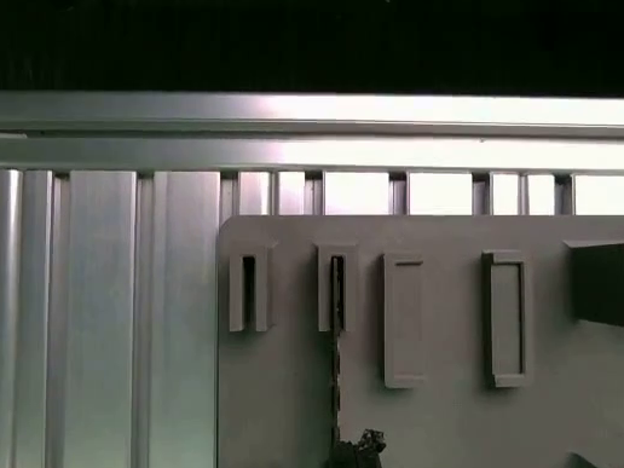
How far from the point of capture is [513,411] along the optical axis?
213mm

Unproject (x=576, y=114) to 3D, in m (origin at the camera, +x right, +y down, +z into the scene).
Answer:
(0.126, -0.057, 0.228)

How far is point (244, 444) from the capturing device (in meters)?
0.213

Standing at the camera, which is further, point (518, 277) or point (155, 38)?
point (155, 38)

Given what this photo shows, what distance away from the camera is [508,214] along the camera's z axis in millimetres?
220

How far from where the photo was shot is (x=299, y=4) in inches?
38.39

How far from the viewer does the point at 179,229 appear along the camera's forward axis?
0.222 meters

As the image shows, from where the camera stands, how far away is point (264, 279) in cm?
19.3

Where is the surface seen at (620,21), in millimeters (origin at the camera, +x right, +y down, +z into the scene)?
(621, -428, 964)

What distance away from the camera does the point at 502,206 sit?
0.740 feet

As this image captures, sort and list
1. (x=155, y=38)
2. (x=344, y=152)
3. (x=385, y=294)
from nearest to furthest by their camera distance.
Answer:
1. (x=385, y=294)
2. (x=344, y=152)
3. (x=155, y=38)

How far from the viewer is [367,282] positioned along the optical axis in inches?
8.49

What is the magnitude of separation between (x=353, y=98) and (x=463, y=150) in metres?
0.057

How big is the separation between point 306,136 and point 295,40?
0.771 m

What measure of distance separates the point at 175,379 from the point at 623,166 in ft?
0.769

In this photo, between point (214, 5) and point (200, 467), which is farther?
point (214, 5)

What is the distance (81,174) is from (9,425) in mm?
121

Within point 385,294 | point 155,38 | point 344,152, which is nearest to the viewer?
point 385,294

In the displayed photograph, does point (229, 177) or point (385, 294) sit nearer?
point (385, 294)

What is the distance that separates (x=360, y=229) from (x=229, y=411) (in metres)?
0.102

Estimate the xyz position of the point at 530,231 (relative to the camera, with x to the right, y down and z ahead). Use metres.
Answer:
(0.100, -0.001, 0.219)

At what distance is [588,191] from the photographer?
227 mm

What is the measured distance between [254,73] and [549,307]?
0.816 metres
